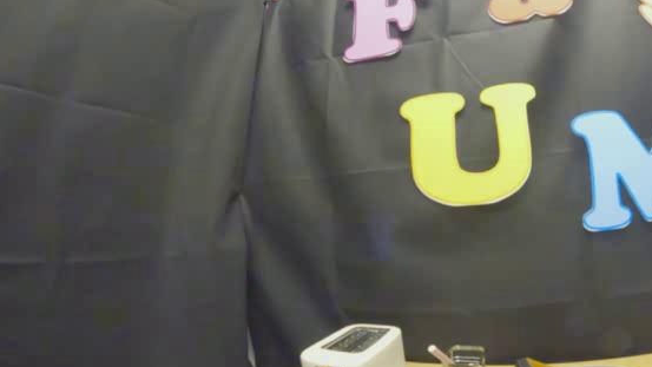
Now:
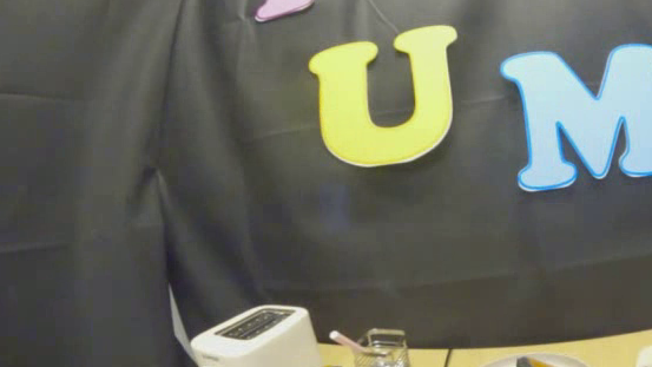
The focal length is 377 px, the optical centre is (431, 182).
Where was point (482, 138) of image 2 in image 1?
[554, 184]
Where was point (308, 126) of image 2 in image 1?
[400, 167]
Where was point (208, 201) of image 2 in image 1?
[294, 226]
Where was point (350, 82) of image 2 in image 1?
[440, 129]
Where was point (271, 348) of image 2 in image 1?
[377, 361]
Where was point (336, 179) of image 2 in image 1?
[421, 214]
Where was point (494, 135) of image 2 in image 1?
[564, 182]
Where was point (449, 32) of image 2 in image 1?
[529, 90]
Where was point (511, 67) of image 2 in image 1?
[580, 124]
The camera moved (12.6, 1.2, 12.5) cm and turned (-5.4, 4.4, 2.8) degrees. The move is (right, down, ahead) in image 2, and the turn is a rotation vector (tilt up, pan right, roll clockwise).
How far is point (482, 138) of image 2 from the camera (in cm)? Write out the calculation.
Match in image 1: (554, 184)
Lens distortion: too large to triangulate
Estimated depth ≈ 78.2 cm
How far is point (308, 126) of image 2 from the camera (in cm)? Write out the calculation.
Match in image 1: (400, 167)
Lens distortion: too large to triangulate
Estimated depth ≈ 84.3 cm
